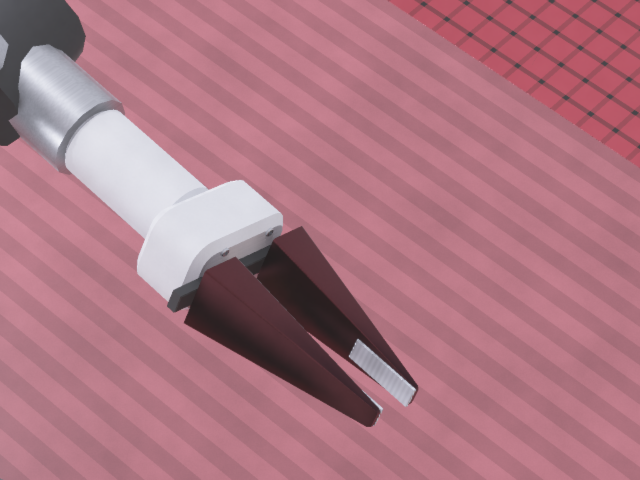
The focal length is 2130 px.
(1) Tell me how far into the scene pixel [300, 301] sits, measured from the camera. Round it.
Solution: 107 centimetres
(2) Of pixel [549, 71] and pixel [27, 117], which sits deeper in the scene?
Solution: pixel [549, 71]
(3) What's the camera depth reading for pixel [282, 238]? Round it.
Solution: 107 centimetres
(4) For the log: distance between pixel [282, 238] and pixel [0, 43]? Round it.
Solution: 18 centimetres
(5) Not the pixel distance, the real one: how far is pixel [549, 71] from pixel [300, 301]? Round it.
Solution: 173 centimetres
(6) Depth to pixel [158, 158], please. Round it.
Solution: 108 centimetres
